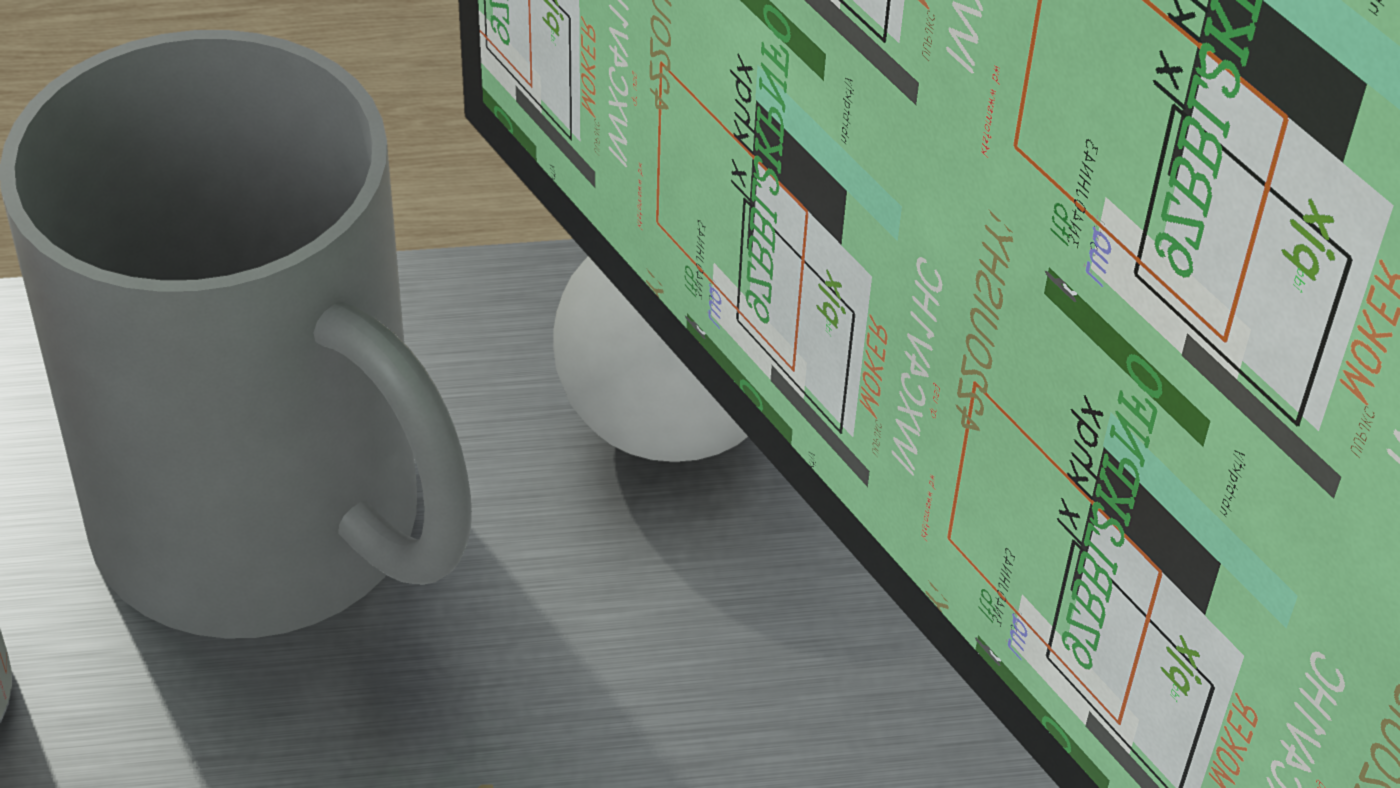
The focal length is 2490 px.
What depth does the camera see the mug at <242, 372> at? No need to be exact. Answer in a sentence.

The mug at <242, 372> sits 506 mm from the camera.

Does the gap between the lens and the spot at pixel <953, 480> exceed 800 mm?

No

Give me the range from the camera to the spot at pixel <662, 12>. No need to be exact. Answer in a sentence.

As far as I can tell, the spot at pixel <662, 12> is 404 mm from the camera.

What's the depth to the spot at pixel <1267, 317>? No need to be exact. Answer in a sentence.

The depth at the spot at pixel <1267, 317> is 299 mm.

Quick one: depth of the spot at pixel <939, 254>? No need to be exact. Answer in a sentence.

Looking through the camera, the spot at pixel <939, 254> is about 360 mm away.

Which has more distance from the camera: the spot at pixel <768, 473> or the spot at pixel <874, 566>? Answer in a sentence.

Checking the spot at pixel <874, 566> against the spot at pixel <768, 473>, the farther from the camera turns out to be the spot at pixel <768, 473>.

Distance, the spot at pixel <990, 455> to the spot at pixel <768, 473>? No need to be exact. Answer in a sentence.

The distance separating the spot at pixel <990, 455> and the spot at pixel <768, 473> is roughly 240 mm.

How far off is the spot at pixel <990, 455> from whoever took this picture? No need to be exact. Answer in a sentence.

The spot at pixel <990, 455> is at a depth of 371 mm.

